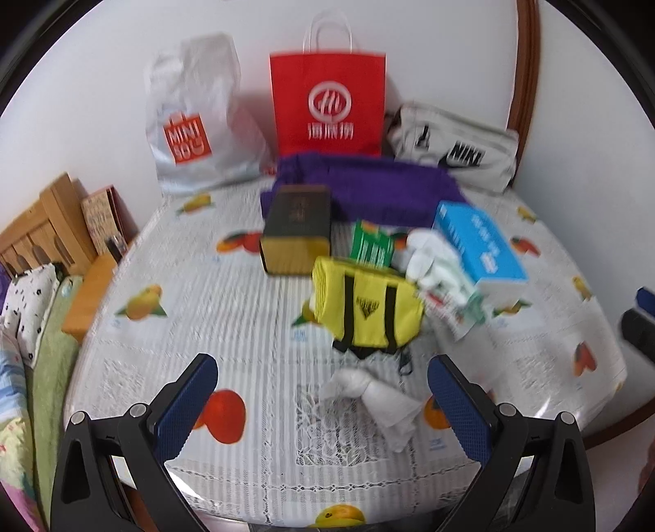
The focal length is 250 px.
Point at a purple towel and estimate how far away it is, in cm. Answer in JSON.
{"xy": [369, 184], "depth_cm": 46.3}
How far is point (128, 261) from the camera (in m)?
0.33
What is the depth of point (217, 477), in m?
0.15
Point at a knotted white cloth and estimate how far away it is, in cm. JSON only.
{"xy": [376, 399], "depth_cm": 20.7}
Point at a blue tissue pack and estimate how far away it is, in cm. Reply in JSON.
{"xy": [479, 245], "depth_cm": 26.4}
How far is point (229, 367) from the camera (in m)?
0.23
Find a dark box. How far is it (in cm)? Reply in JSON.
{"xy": [297, 226], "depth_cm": 27.3}
